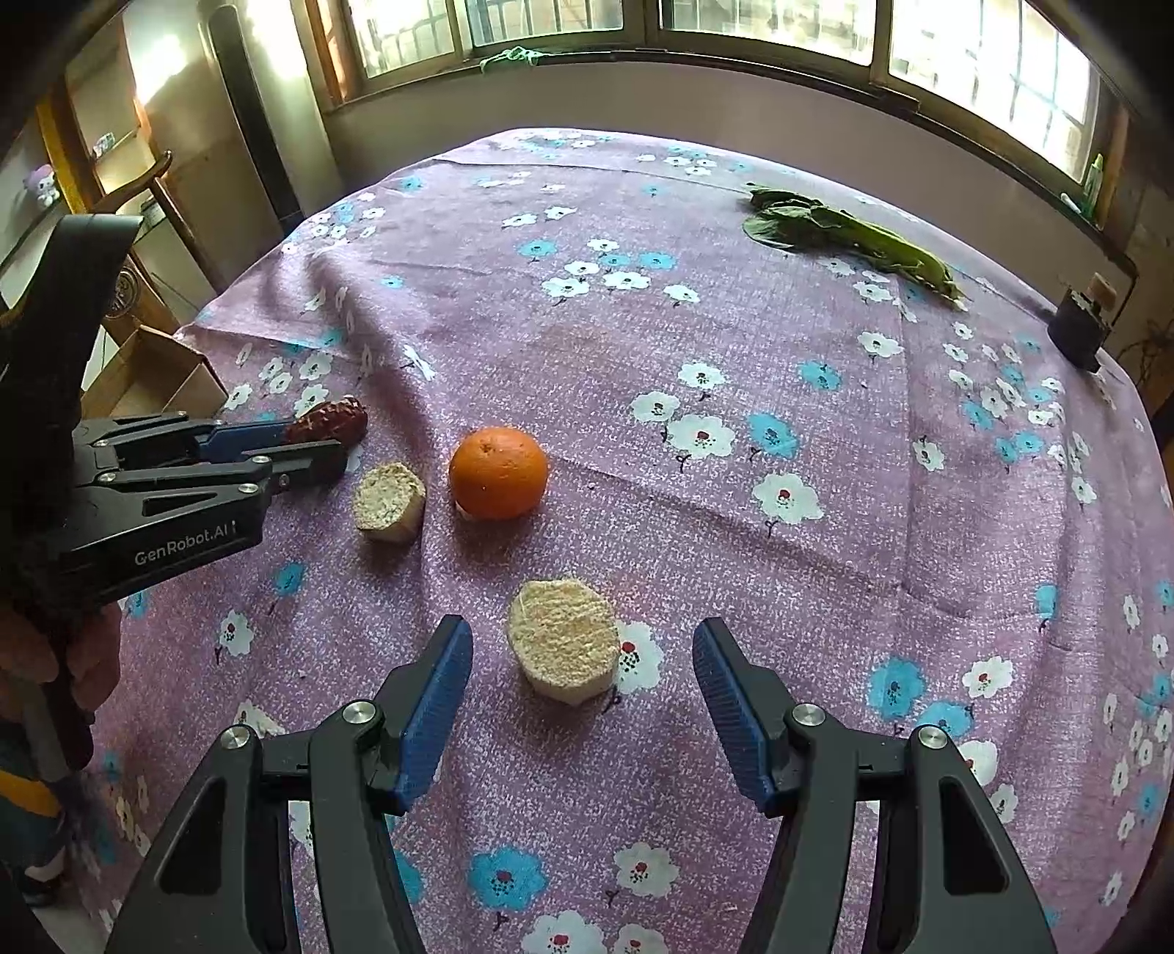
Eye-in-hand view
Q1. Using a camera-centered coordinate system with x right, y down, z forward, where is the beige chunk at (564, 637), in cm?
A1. (-0.4, 3.5, 11.8)

